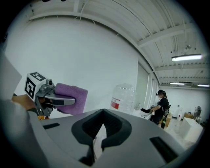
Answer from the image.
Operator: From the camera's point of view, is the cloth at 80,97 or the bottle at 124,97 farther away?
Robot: the bottle
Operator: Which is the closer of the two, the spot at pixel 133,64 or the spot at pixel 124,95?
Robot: the spot at pixel 124,95
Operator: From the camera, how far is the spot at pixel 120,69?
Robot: approximately 101.4 cm
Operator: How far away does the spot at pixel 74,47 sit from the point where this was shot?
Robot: approximately 61.9 cm
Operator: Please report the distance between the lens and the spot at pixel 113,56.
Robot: approximately 92.8 cm
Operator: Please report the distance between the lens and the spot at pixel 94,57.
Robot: approximately 77.0 cm
